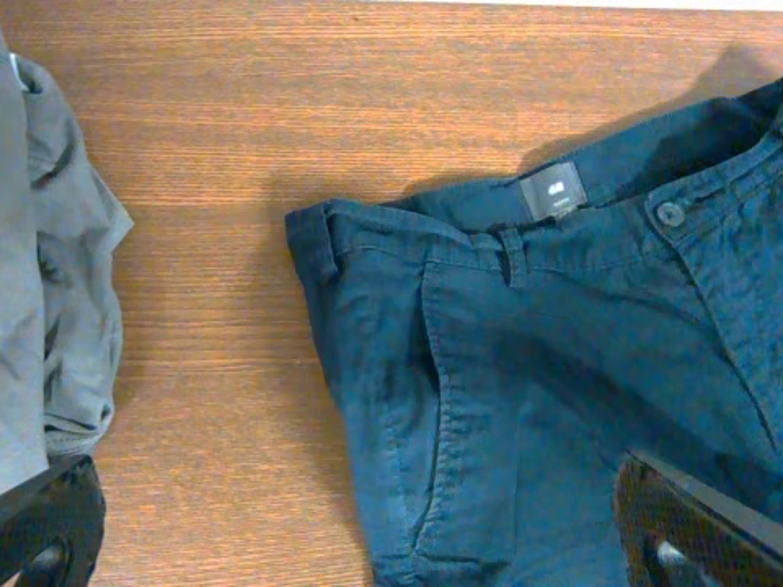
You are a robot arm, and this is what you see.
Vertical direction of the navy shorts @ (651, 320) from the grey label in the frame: down
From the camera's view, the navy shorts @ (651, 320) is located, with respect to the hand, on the right.
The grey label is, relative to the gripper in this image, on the right.
